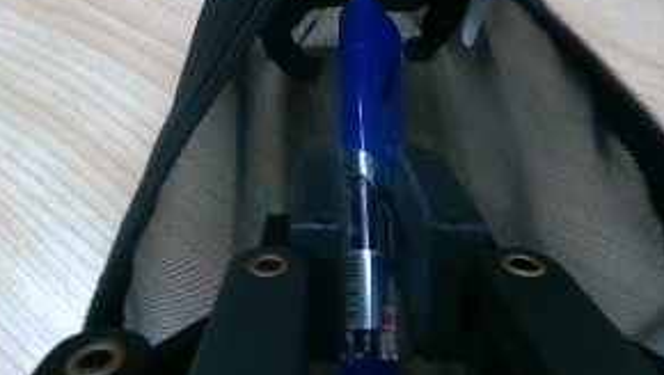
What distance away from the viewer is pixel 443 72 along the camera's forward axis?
170mm

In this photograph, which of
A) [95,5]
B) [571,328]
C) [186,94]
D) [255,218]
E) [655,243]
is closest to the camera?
[571,328]

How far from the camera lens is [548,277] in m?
0.07

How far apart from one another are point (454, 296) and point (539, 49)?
0.404ft

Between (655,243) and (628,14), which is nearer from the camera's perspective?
(655,243)

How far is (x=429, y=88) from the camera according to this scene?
6.63 inches

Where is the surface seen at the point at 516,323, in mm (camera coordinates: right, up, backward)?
(23, -17, -63)

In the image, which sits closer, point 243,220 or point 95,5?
point 243,220

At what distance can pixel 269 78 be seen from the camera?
0.556ft

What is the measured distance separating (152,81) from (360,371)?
13.3 cm

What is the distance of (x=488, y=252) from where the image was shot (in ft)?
0.25

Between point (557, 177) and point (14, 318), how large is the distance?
6.82 inches

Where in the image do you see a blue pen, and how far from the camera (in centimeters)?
(367, 99), 11.6 centimeters

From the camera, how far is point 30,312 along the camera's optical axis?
0.500 feet

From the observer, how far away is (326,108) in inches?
6.62

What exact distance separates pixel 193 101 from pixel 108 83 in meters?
0.11

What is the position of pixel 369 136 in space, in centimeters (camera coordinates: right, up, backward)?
(0.8, 1.1, -11.0)

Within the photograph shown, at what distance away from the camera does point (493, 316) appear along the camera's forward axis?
0.07 meters

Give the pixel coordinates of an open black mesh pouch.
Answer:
(520, 88)
